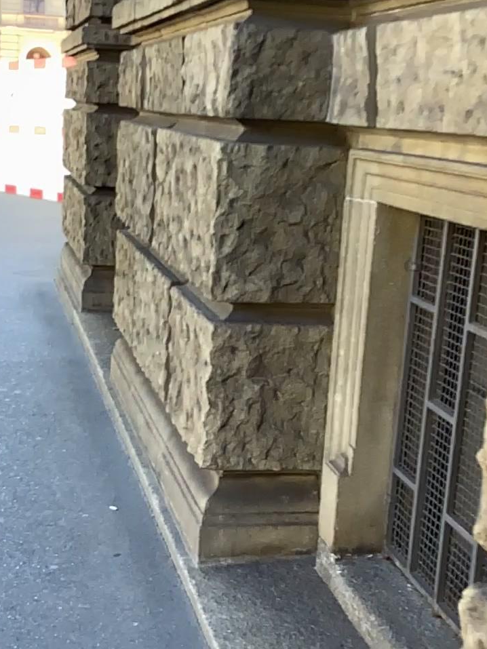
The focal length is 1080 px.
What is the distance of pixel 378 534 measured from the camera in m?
3.10

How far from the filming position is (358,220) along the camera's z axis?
2960 millimetres

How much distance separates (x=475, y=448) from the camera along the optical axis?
101 inches

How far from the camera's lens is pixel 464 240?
8.71 ft

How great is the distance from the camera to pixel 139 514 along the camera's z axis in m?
3.73

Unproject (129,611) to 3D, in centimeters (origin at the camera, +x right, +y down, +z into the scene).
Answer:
(-32, 80, 300)

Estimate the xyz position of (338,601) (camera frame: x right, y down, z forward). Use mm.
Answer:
(255, 749, 2932)

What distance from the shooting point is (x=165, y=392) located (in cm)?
366

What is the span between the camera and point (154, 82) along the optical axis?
3.77m

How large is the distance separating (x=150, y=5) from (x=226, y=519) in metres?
1.76

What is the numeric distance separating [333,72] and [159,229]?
0.96 metres

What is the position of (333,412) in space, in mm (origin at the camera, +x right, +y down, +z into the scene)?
(251, 250, 3069)

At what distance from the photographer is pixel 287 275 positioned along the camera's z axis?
3.05 metres

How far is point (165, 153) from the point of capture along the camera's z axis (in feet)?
11.8
